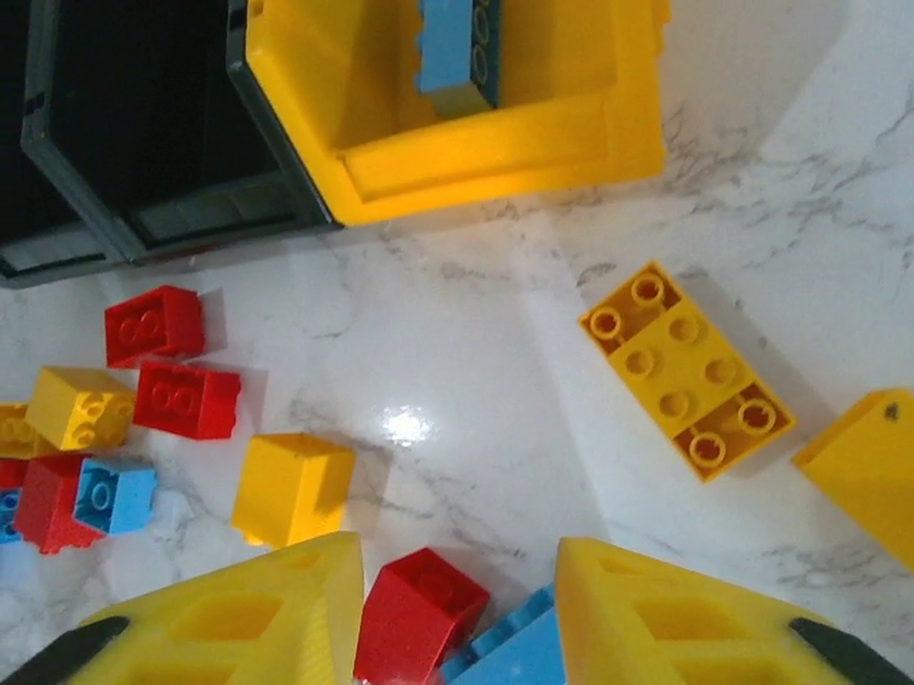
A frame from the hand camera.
(1) From the wrist camera's view, which side of the blue brick @ <116, 491> faces away from the gripper: right or left? Return JSON.
Solution: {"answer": "left"}
(2) A person stands in front of the camera, facing it. Which of their hands, left or right, is farther from the yellow brick @ <80, 410>? Return JSON.
Solution: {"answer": "left"}
(3) Would a right-to-left scan of this photo reach the yellow brick @ <80, 410> before the yellow lego @ <706, 398>? Return JSON.
Solution: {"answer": "no"}
(4) If a divider were set up midway between the blue brick @ <116, 491> and the yellow lego @ <706, 398>, which compartment would the yellow lego @ <706, 398> end up in, from the camera's view: right or left? Return JSON.
Solution: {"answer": "right"}
